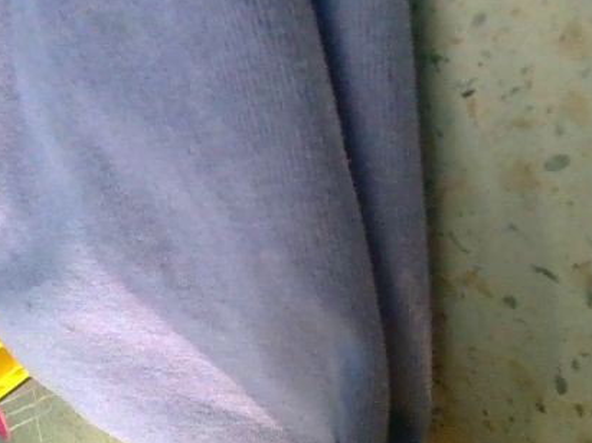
Input: How far away from the viewer does the surface at x=290, y=419 sit?
Options: 2.2 cm | 1.1 cm | 4.5 cm | 9.3 cm
Output: 9.3 cm
Input: Let me know the depth of the surface at x=108, y=410.
Options: 12.8 cm | 2.7 cm | 5.9 cm | 1.3 cm
Output: 12.8 cm
Input: Estimate depth: the surface at x=296, y=82.
Options: 9.5 cm | 4.1 cm | 6.2 cm
Output: 6.2 cm
Input: How far is the surface at x=294, y=350 from me, looking through this camera?
Options: 13.0 cm | 8.1 cm
Output: 8.1 cm
Input: What is the direct line distance between the surface at x=290, y=419 and the surface at x=296, y=82?
Options: 5.7 cm | 3.8 cm
Output: 5.7 cm
Input: Distance of the surface at x=332, y=322 from the lens?
Options: 28.3 cm | 11.3 cm | 7.2 cm | 17.9 cm
Output: 7.2 cm
Input: What depth does the camera see the surface at x=347, y=315 at?
Options: 7.0 cm | 2.8 cm | 4.4 cm
Output: 7.0 cm
Input: distance from camera to the surface at x=434, y=436?
Options: 16.8 cm | 3.9 cm | 35.0 cm | 8.0 cm
Output: 8.0 cm
